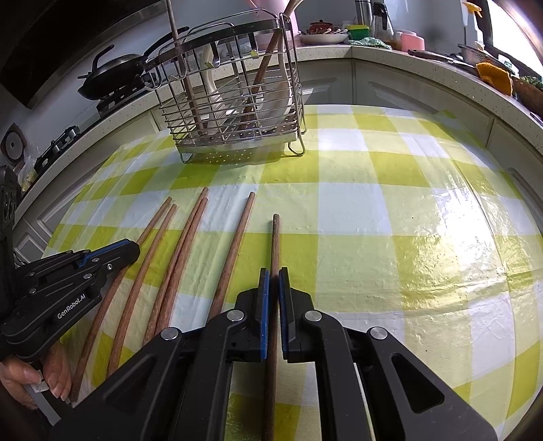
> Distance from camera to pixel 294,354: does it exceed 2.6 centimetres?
Yes.
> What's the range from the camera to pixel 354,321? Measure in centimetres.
10.7 centimetres.
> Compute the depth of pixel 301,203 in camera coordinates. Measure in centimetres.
17.3 centimetres.
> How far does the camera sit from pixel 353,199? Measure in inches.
6.6 inches.
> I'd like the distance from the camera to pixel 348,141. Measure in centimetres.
22.6 centimetres.
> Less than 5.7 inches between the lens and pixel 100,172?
No.
